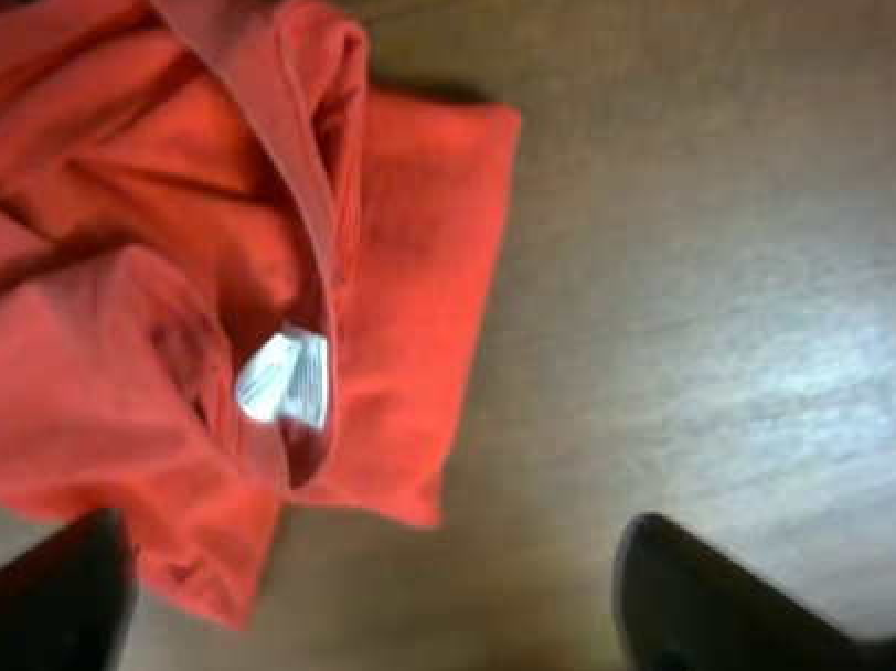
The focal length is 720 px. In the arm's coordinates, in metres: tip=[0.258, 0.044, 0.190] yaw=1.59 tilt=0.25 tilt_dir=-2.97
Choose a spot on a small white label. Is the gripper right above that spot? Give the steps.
Small white label: pixel (283, 378)
Spot straight below the gripper: (393, 294)
Offset right in the picture ≈ -0.036 m
Offset up in the picture ≈ -0.024 m
Picture right, in the arm's axes = (cos(yaw), sin(yaw)) = (cos(1.59), sin(1.59)) = (-0.019, 1.000)
Picture up, in the arm's axes = (-sin(yaw), cos(yaw)) = (-1.000, -0.019)
Move = offset right · picture right + offset up · picture up = -0.036 · (-0.019, 1.000) + (-0.024) · (-1.000, -0.019) = (0.025, -0.036) m
New position = tip + move = (0.258, 0.044) + (0.025, -0.036) = (0.283, 0.008) m
Distance to move = √(0.025² + (-0.036)²) = 0.044 m
Lined up (within 0.02 m)? 0.044 ≥ 0.02, so no
